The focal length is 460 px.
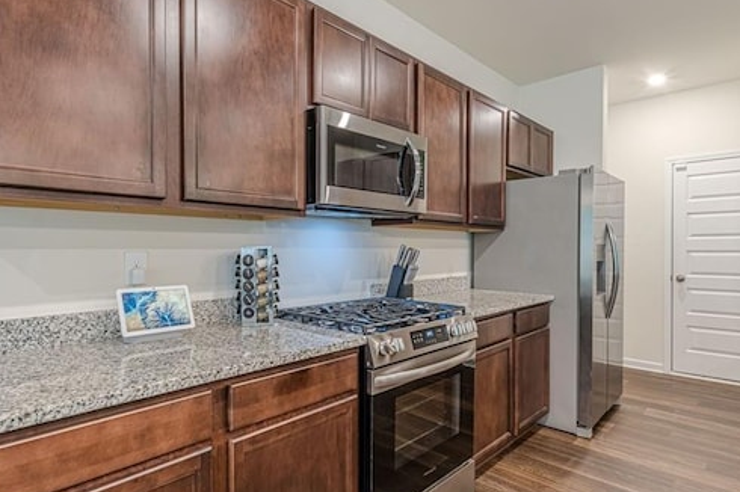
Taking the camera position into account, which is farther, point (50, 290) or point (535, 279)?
point (535, 279)

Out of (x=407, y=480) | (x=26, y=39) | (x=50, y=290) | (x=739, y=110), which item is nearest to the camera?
(x=26, y=39)

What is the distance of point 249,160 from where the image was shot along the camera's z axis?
172 cm

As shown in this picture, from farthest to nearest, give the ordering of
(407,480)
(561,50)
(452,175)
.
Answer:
(561,50), (452,175), (407,480)

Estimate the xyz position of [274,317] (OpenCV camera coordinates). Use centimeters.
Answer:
(-43, 32, 201)

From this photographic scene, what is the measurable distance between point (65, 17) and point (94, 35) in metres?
0.08

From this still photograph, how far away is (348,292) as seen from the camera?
259 centimetres

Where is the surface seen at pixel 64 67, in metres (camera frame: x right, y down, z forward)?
(-0.88, -0.51, 1.25)

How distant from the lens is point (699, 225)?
4541 millimetres

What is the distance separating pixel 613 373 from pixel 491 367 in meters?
1.49

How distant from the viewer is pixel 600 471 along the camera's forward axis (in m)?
2.65

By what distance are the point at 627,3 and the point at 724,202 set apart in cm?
245

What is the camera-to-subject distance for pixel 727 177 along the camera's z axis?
4.43 meters

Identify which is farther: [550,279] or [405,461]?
[550,279]

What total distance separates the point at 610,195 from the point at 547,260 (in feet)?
2.28

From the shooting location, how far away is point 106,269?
1600 millimetres

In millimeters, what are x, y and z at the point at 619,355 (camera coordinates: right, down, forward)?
(1917, 851, 3658)

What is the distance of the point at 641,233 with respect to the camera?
16.0ft

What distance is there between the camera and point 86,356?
133 cm

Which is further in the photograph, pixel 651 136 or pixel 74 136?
pixel 651 136

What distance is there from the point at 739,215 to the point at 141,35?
502 centimetres

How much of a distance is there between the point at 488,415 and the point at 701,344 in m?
3.16

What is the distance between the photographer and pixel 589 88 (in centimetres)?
403
